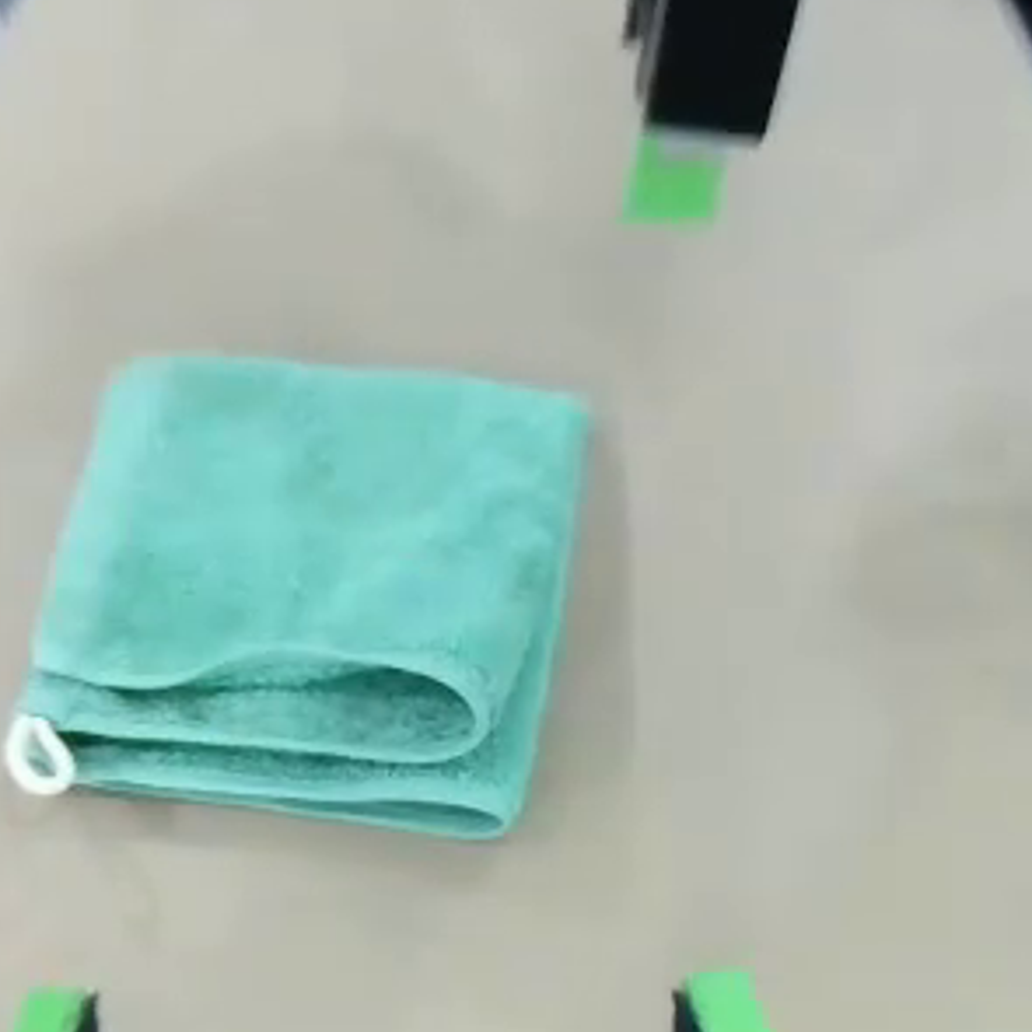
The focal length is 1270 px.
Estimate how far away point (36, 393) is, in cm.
51.0
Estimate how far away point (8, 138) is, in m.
0.61
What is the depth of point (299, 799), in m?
0.39
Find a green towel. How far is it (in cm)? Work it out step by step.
Location: (302, 610)
Edge pixels: (56, 553), (559, 620)
Size in the image = √((559 − 56)² + (620 − 553)²) = 507 px
Real size ≈ 17.6 cm
Depth = focal length × real size / size in the image = 1270 × 17.6 / 507 = 44.1 cm
